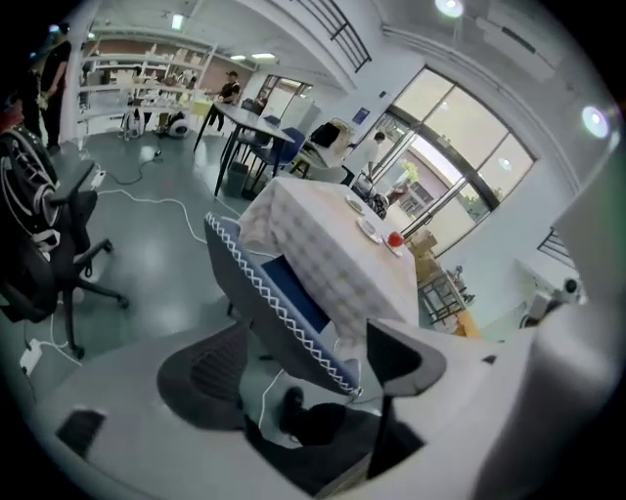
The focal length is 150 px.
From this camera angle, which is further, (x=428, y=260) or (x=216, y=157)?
(x=428, y=260)

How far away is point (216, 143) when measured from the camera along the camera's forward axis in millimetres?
1914

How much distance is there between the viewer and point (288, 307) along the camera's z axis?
0.400 ft

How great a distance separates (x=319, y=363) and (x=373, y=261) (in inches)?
16.43

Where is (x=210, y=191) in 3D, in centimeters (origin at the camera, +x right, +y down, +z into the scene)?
(-98.5, -57.6, 123.6)

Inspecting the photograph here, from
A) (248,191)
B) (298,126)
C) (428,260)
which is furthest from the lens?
(298,126)

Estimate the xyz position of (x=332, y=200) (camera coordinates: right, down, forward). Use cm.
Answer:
(9.2, -21.6, 62.0)

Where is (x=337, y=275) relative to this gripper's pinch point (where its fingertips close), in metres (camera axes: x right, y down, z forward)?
(0.076, 0.027, 0.342)

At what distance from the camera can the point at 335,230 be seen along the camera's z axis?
0.455 meters

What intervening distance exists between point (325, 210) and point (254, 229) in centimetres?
31.3

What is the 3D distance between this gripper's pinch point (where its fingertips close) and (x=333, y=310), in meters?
0.450

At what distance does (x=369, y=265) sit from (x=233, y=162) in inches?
60.13

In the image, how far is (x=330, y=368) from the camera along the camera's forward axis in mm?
111

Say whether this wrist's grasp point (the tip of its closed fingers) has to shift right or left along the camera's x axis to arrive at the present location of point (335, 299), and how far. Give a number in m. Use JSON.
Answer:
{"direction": "right", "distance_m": 0.075}

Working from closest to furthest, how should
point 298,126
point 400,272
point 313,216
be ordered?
point 313,216
point 400,272
point 298,126

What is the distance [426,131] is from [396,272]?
3975mm

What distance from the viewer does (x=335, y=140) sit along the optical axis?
10.823 feet

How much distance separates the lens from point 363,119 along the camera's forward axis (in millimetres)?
2798

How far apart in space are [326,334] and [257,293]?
43.33 inches

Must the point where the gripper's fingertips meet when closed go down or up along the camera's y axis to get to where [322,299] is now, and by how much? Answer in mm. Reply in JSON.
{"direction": "down", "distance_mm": 133}

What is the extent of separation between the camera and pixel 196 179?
4.007ft

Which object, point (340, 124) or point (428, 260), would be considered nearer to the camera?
point (428, 260)

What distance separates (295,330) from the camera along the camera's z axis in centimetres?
11.6

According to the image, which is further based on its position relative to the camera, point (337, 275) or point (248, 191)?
point (248, 191)

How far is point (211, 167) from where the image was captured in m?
1.468

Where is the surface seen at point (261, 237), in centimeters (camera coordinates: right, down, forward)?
(-22.1, -5.6, 64.3)

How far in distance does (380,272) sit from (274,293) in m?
0.416
